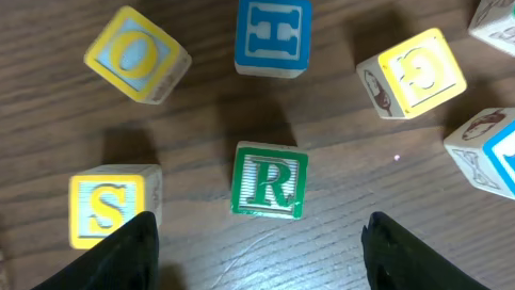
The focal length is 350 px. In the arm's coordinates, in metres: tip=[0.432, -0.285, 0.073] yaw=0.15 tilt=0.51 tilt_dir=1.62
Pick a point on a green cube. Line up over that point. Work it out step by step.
Green cube: pixel (271, 164)
Where the gripper would land: (249, 199)
Offset right in the image ≈ 0.008 m
Offset up in the image ≈ 0.014 m
Image right, in the arm's axes = (cos(yaw), sin(yaw)) = (cos(0.15), sin(0.15)) = (0.989, 0.149)
Image up, in the arm's axes = (-sin(yaw), cos(yaw)) = (-0.149, 0.989)
Move = offset right × image right + offset up × image up = 0.008 × (0.989, 0.149) + 0.014 × (-0.149, 0.989) = (0.006, 0.015) m
New position = tip + move = (0.432, -0.285) + (0.006, 0.015) = (0.438, -0.270) m
Length of the move = √(0.006² + 0.015²) = 0.016 m
Already lined up (within 0.02 m)? 0.016 < 0.02, so yes
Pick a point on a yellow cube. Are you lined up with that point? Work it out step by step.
Yellow cube: pixel (114, 191)
Where the gripper would land: (249, 199)
Offset right in the image ≈ -0.055 m
Offset up in the image ≈ 0.003 m
Image right, in the arm's axes = (cos(yaw), sin(yaw)) = (cos(0.15), sin(0.15)) = (0.989, 0.149)
Image up, in the arm's axes = (-sin(yaw), cos(yaw)) = (-0.149, 0.989)
Move = offset right × image right + offset up × image up = -0.055 × (0.989, 0.149) + 0.003 × (-0.149, 0.989) = (-0.055, -0.005) m
New position = tip + move = (0.432, -0.285) + (-0.055, -0.005) = (0.377, -0.290) m
Length of the move = √((-0.055)² + (-0.005)²) = 0.055 m
Lined up (within 0.02 m)? 0.055 ≥ 0.02, so no
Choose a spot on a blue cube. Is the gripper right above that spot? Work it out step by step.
Blue cube: pixel (275, 17)
Where the gripper would land: (249, 199)
Offset right in the image ≈ 0.010 m
Offset up in the image ≈ 0.074 m
Image right, in the arm's axes = (cos(yaw), sin(yaw)) = (cos(0.15), sin(0.15)) = (0.989, 0.149)
Image up, in the arm's axes = (-sin(yaw), cos(yaw)) = (-0.149, 0.989)
Move = offset right × image right + offset up × image up = 0.010 × (0.989, 0.149) + 0.074 × (-0.149, 0.989) = (-0.001, 0.075) m
New position = tip + move = (0.432, -0.285) + (-0.001, 0.075) = (0.431, -0.210) m
Length of the move = √((-0.001)² + 0.075²) = 0.075 m
Lined up (within 0.02 m)? 0.075 ≥ 0.02, so no
